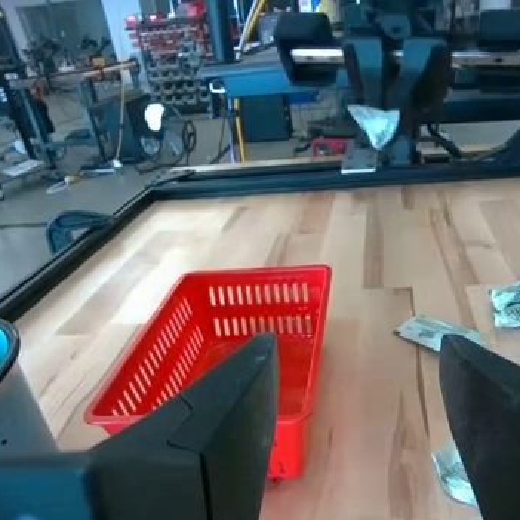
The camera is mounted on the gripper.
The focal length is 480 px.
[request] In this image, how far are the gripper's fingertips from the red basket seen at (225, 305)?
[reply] Approximately 26.3cm.
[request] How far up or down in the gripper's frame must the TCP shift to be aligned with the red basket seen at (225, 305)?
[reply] 9.2cm down.
